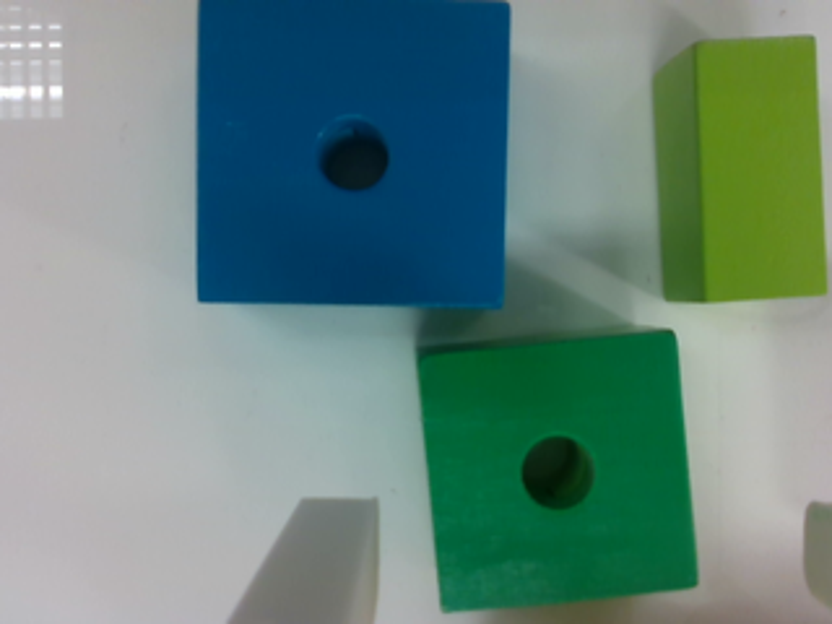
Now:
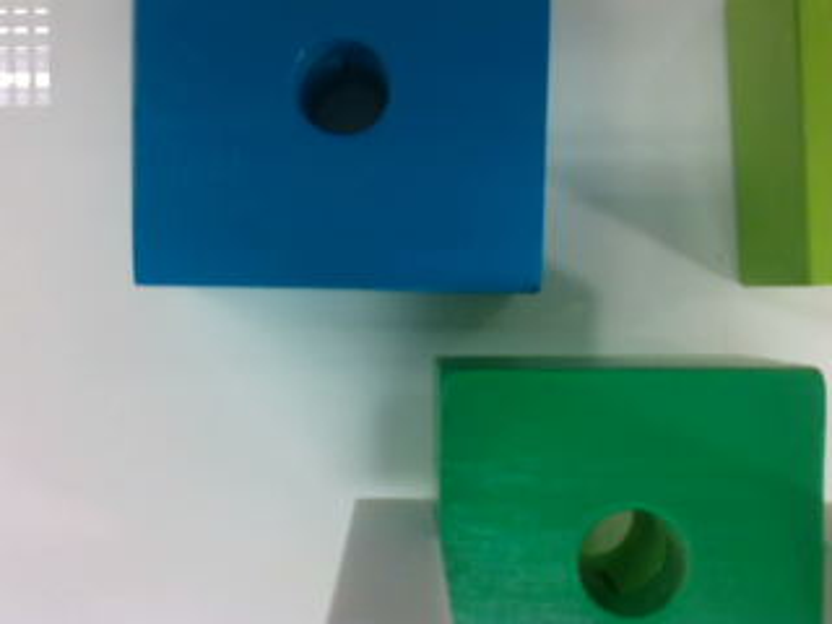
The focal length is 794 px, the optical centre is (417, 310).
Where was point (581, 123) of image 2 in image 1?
[540, 174]
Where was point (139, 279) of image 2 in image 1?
[201, 299]
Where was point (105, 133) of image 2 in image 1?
[170, 185]
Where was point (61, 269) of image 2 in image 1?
[135, 289]
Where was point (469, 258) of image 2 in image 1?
[448, 282]
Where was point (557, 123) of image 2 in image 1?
[522, 174]
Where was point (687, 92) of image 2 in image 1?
[624, 149]
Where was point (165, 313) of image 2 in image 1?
[215, 324]
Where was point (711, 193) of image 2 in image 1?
[643, 229]
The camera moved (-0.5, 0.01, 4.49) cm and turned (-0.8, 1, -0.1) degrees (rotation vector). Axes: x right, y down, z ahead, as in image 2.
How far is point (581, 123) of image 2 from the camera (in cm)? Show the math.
Same point in image 1: (540, 174)
Lens distortion: small
Without the rotation = (540, 174) rotated by (0.8, -1, 0.1) degrees = (526, 163)
Disparity in x = 526 − 581 = -55 px
Pixels from centre = 526 − 417 = 109 px
Depth = (focal length × move right − pixels from centre × move ahead) / disparity = (794 × (-0.5) − 109 × 4.49) / (-55) = (-397 − 489.41) / (-55) = -886.41 / (-55) = 16.1 cm
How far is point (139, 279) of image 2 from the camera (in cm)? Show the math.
Same point in image 1: (201, 299)
Lens distortion: small
Without the rotation = (201, 299) rotated by (0.8, -1, 0.1) degrees = (186, 287)
Disparity in x = 186 − 139 = 47 px
Pixels from centre = 186 − 417 = -231 px
Depth = (focal length × move right − pixels from centre × move ahead) / disparity = (794 × (-0.5) − (-231) × 4.49) / 47 = (-397 − (-1037.19)) / 47 = 640.19 / 47 = 13.6 cm
